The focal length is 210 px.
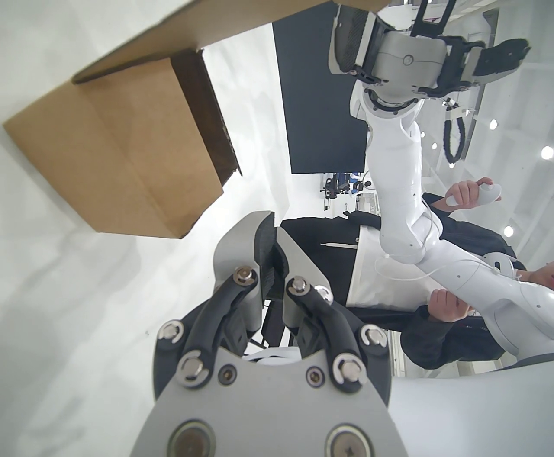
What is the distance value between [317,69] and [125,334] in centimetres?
107.8

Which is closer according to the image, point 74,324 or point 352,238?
point 74,324

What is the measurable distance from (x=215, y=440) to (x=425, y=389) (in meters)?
0.403

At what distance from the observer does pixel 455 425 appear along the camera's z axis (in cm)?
23.5

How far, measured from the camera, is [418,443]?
230 millimetres

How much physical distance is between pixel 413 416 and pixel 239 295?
36.0 centimetres

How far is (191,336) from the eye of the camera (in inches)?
2.69

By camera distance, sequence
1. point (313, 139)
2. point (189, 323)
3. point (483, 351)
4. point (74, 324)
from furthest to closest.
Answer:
1. point (313, 139)
2. point (483, 351)
3. point (74, 324)
4. point (189, 323)

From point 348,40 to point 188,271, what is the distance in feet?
0.880

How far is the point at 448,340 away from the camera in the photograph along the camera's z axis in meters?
0.605

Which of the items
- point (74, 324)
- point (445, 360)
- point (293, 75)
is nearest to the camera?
point (74, 324)

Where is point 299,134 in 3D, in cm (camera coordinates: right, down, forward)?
(14.6, -48.6, 102.7)

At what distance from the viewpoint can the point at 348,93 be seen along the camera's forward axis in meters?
0.867

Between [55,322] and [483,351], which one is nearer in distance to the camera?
[55,322]

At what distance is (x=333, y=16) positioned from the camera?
72.9 centimetres

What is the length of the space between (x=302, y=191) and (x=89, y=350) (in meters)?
3.850

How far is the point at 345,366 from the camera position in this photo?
2.32 inches

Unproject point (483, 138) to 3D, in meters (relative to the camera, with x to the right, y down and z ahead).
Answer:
(5.359, -2.342, 4.748)

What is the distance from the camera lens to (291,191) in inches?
23.50

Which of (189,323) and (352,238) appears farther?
(352,238)

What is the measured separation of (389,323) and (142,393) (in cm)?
70.0

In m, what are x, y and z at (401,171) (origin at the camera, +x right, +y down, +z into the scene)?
(0.226, -0.104, 0.350)

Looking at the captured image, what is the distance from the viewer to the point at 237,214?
1.074 ft
